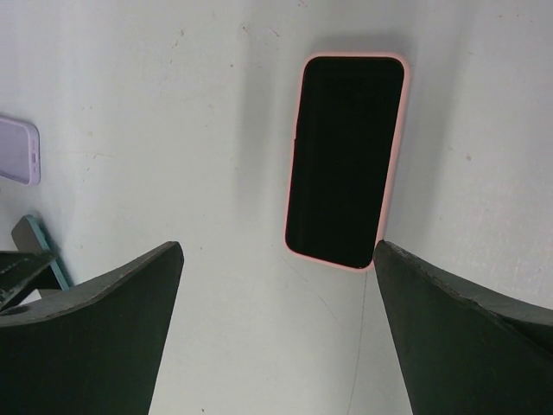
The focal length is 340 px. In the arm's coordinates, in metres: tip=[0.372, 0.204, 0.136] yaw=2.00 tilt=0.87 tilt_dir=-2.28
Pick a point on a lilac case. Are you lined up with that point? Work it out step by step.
Lilac case: pixel (20, 157)
Spot straight below the gripper: (343, 211)
Error right in the image: about -0.404 m
Error up in the image: about 0.043 m
Image right, in the arm's axes = (cos(yaw), sin(yaw)) = (cos(2.00), sin(2.00)) = (-0.416, 0.909)
Image up, in the arm's axes = (-sin(yaw), cos(yaw)) = (-0.909, -0.416)
Move = error right * image right + error up * image up = -0.404 * (-0.416, 0.909) + 0.043 * (-0.909, -0.416) = (0.129, -0.385) m
Goal = tip + move = (0.372, 0.204) + (0.129, -0.385) = (0.501, -0.181) m
Distance to move = sqrt(0.129^2 + (-0.385)^2) = 0.406 m
Lined up (within 0.02 m)? 0.406 >= 0.02, so no
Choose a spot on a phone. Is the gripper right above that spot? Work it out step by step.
Phone: pixel (352, 104)
Spot straight below the gripper: (343, 211)
Error right in the image: about 0.006 m
Error up in the image: about 0.073 m
Image right, in the arm's axes = (cos(yaw), sin(yaw)) = (cos(2.00), sin(2.00)) = (-0.416, 0.909)
Image up, in the arm's axes = (-sin(yaw), cos(yaw)) = (-0.909, -0.416)
Move = error right * image right + error up * image up = 0.006 * (-0.416, 0.909) + 0.073 * (-0.909, -0.416) = (-0.069, -0.025) m
Goal = tip + move = (0.372, 0.204) + (-0.069, -0.025) = (0.303, 0.179) m
Distance to move = sqrt((-0.069)^2 + (-0.025)^2) = 0.073 m
Lined up (within 0.02 m)? 0.073 >= 0.02, so no
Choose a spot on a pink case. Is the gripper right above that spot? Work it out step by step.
Pink case: pixel (392, 55)
Spot straight below the gripper: (343, 211)
Error right in the image: about 0.032 m
Error up in the image: about 0.101 m
Image right, in the arm's axes = (cos(yaw), sin(yaw)) = (cos(2.00), sin(2.00)) = (-0.416, 0.909)
Image up, in the arm's axes = (-sin(yaw), cos(yaw)) = (-0.909, -0.416)
Move = error right * image right + error up * image up = 0.032 * (-0.416, 0.909) + 0.101 * (-0.909, -0.416) = (-0.105, -0.013) m
Goal = tip + move = (0.372, 0.204) + (-0.105, -0.013) = (0.267, 0.191) m
Distance to move = sqrt((-0.105)^2 + (-0.013)^2) = 0.106 m
Lined up (within 0.02 m)? 0.106 >= 0.02, so no
